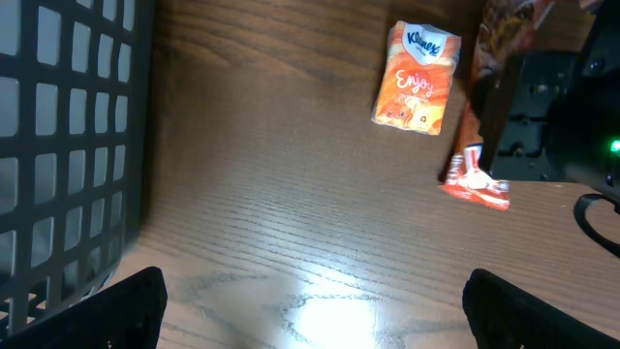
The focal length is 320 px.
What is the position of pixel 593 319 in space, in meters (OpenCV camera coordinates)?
(0.245, 0.126, 0.272)

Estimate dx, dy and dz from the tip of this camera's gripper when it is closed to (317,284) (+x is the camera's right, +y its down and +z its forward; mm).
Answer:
(5, 68, 195)

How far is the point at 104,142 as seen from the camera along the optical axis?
0.211 metres

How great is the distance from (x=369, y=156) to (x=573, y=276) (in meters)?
0.204

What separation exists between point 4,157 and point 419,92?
238 millimetres

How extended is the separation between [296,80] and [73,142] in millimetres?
163

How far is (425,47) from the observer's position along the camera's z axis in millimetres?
224

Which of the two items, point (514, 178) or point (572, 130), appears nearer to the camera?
point (572, 130)

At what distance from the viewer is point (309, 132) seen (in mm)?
271

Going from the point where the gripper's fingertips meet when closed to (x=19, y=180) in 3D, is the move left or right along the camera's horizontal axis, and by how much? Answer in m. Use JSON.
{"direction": "left", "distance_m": 0.141}

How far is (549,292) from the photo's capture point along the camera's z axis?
0.272m

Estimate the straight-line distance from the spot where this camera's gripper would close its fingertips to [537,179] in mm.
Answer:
149

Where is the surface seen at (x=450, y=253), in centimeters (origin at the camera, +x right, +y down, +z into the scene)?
(12.1, 6.9, 27.5)

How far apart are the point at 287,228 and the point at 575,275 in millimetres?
254

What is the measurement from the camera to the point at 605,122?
0.132 metres

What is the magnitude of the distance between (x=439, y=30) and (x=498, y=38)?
1.71 inches

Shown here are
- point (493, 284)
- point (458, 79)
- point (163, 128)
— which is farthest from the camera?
point (163, 128)

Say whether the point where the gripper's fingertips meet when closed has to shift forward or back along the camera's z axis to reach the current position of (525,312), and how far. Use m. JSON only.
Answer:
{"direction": "back", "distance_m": 0.026}

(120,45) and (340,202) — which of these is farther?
(340,202)

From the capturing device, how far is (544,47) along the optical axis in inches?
9.68

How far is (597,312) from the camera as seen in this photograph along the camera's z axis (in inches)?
10.66

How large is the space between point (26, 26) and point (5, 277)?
121 mm

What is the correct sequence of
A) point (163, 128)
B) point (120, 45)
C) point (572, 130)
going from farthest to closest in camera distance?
point (163, 128)
point (120, 45)
point (572, 130)

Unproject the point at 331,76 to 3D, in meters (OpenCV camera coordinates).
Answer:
(0.016, -0.082, 0.263)

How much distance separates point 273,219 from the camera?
11.20 inches

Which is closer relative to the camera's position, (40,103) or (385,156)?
(40,103)

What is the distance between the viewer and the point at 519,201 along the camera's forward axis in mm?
264
